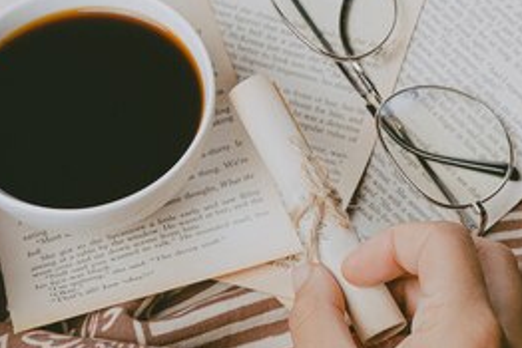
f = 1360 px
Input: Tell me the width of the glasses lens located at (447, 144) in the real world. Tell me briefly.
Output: Best guess: 5.9 cm.
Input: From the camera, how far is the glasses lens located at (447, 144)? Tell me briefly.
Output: Looks like 55.6 cm.
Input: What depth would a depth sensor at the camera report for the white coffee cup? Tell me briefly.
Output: About 51.7 cm.
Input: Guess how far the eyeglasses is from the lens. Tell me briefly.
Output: About 56.0 cm from the camera.
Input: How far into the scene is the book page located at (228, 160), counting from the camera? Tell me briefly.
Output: About 55.1 cm from the camera.
